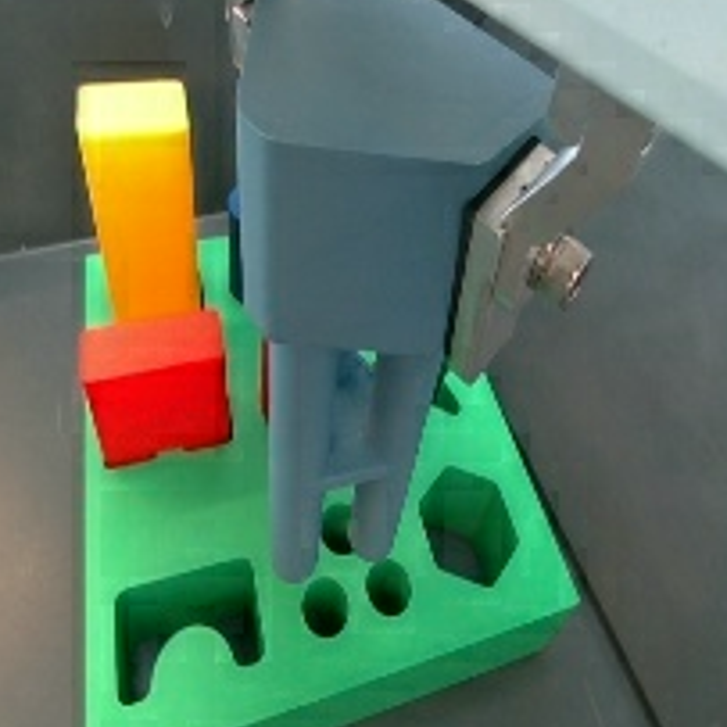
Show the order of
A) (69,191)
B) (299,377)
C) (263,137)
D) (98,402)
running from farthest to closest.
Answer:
(69,191)
(98,402)
(299,377)
(263,137)

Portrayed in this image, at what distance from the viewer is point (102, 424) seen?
259mm

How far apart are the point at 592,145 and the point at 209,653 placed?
0.221 m

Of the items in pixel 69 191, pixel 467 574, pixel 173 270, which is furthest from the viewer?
pixel 69 191

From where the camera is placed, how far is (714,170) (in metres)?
0.341

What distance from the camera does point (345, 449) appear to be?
7.24 inches

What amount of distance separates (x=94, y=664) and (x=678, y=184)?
0.378 m

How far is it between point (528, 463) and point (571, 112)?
1.001ft

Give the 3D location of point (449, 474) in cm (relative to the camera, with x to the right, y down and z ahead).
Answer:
(4.8, 4.6, 31.4)

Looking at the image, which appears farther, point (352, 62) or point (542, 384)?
point (542, 384)

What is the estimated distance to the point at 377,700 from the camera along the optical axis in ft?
0.895

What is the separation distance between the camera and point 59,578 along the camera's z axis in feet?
0.972

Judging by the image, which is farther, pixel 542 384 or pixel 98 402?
pixel 542 384

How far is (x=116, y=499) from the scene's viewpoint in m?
0.270

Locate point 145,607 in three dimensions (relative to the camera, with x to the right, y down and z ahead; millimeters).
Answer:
(-104, 87, 264)

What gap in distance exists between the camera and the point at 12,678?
269 millimetres

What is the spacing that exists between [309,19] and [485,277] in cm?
5.8

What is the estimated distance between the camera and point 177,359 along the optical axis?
254mm

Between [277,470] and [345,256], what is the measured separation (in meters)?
0.077

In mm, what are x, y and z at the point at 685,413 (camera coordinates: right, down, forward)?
(184, 21, 323)

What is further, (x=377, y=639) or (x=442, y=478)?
(x=442, y=478)

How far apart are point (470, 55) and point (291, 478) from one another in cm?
10.4

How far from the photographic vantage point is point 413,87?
113 mm
